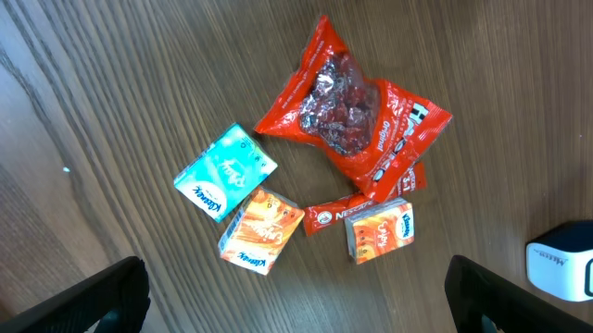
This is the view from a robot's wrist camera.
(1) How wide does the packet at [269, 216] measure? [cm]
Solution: 5.3 centimetres
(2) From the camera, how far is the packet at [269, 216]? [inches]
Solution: 10.9 inches
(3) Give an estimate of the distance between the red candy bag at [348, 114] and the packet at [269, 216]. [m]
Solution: 0.117 metres
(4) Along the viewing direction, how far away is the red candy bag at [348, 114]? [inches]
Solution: 10.5 inches
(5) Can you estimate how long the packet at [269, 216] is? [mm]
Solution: 75 millimetres
